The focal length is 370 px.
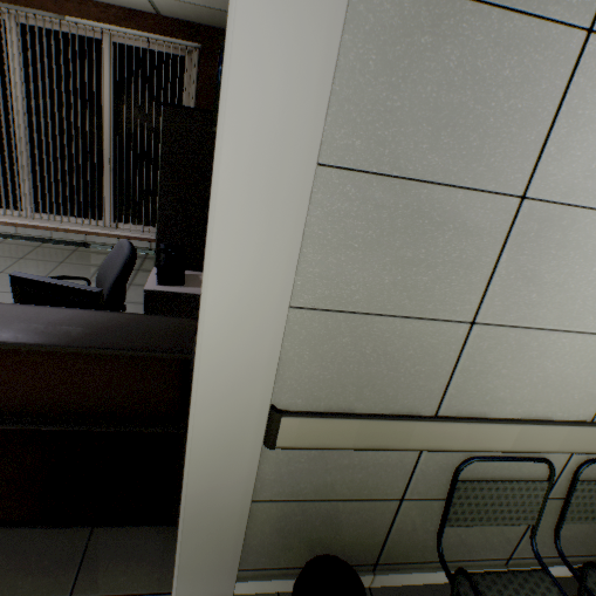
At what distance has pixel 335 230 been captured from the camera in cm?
122

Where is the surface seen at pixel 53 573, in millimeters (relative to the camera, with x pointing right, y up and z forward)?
(-1209, -1347, 1869)

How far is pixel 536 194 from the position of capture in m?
1.29

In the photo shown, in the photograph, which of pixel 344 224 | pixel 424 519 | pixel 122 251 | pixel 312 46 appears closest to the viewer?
pixel 312 46

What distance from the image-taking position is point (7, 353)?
158 centimetres

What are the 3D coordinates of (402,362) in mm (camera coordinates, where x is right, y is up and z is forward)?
(405, -248, 1515)

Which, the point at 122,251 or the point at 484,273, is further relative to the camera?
the point at 122,251

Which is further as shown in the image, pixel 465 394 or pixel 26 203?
pixel 26 203

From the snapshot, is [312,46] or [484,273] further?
[484,273]

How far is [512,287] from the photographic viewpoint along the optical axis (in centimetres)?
145

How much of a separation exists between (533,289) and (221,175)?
4.03ft

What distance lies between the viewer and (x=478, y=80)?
1.09 m

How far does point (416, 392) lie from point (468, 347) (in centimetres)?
28

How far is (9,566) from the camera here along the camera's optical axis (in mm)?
1853

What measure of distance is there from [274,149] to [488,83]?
0.67 m

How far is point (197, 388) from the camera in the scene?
4.47 ft

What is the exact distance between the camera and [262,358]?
1356mm

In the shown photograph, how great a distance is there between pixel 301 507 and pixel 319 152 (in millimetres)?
1563

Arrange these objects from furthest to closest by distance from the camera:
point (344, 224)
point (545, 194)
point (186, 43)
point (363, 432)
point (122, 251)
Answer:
point (186, 43) > point (122, 251) > point (363, 432) > point (545, 194) > point (344, 224)

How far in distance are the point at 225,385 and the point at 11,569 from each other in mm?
1584

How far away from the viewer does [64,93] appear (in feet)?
16.6

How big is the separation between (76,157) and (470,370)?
6124mm

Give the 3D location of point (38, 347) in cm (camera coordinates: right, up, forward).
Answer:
(-108, -20, 151)
